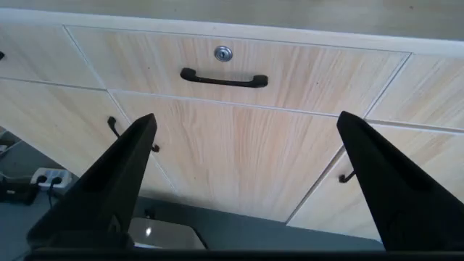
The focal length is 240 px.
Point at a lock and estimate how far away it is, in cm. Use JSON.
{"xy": [223, 53], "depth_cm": 31.8}
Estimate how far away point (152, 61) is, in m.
0.353
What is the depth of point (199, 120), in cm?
46.6
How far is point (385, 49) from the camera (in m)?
0.276
